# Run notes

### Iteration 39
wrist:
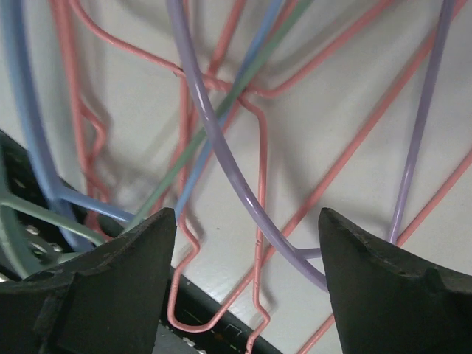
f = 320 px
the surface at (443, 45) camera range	15.1 cm
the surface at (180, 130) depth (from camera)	17.3 cm

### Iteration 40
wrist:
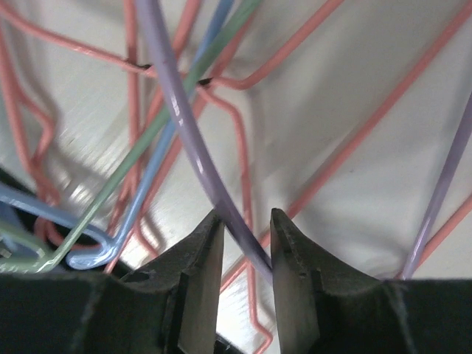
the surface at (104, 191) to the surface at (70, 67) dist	5.5 cm
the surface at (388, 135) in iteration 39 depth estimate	17.0 cm
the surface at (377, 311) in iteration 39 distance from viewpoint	7.9 cm
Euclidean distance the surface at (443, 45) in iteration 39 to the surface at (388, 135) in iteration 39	5.0 cm
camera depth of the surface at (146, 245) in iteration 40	17.4 cm
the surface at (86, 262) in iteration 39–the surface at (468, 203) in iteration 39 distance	20.6 cm
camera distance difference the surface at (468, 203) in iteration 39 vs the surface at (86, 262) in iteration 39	9.9 cm
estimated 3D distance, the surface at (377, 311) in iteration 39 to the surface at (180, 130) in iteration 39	12.9 cm
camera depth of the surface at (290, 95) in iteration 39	16.4 cm
